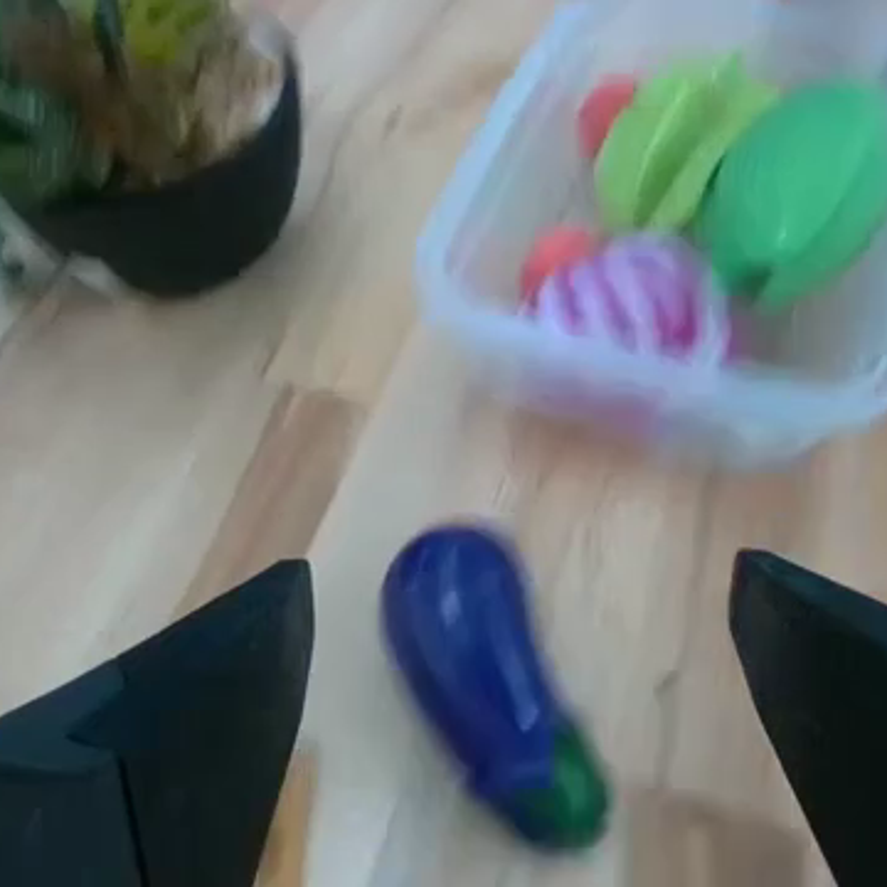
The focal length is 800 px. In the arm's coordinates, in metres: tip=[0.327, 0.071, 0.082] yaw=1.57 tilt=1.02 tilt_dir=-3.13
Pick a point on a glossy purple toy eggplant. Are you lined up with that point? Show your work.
Glossy purple toy eggplant: at (486, 678)
Where the gripper would land if lowered straight down: (504, 748)
Error right in the picture ≈ -0.003 m
Error up in the picture ≈ 0.014 m
Picture right, in the arm's axes = (cos(yaw), sin(yaw)) = (cos(1.57), sin(1.57)) = (0.001, 1.000)
Picture up, in the arm's axes = (-sin(yaw), cos(yaw)) = (-1.000, 0.001)
Move = error right · picture right + error up · picture up = -0.003 · (0.001, 1.000) + 0.014 · (-1.000, 0.001) = (-0.014, -0.003) m
Goal = tip + move = (0.327, 0.071) + (-0.014, -0.003) = (0.313, 0.068) m
Distance to move = √((-0.014)² + (-0.003)²) = 0.014 m
Lined up (within 0.02 m)? 0.014 < 0.02, so yes
